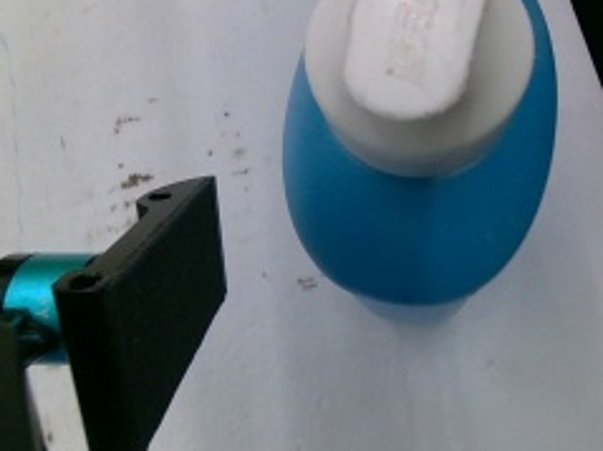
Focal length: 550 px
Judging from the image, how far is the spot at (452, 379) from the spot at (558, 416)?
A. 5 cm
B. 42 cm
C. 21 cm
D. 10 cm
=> A
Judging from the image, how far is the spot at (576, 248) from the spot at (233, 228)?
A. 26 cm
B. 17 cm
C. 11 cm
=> B
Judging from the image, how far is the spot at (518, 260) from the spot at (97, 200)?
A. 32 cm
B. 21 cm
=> B
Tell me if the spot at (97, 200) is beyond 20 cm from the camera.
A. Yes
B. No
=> A
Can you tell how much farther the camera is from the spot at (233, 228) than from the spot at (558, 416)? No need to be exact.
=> 5 cm.
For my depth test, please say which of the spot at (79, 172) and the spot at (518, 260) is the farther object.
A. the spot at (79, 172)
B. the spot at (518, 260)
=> A
